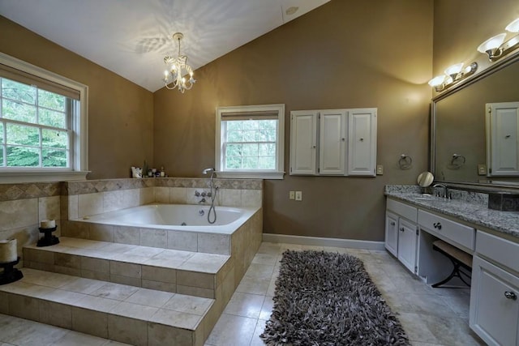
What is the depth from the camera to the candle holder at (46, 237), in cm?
190.7
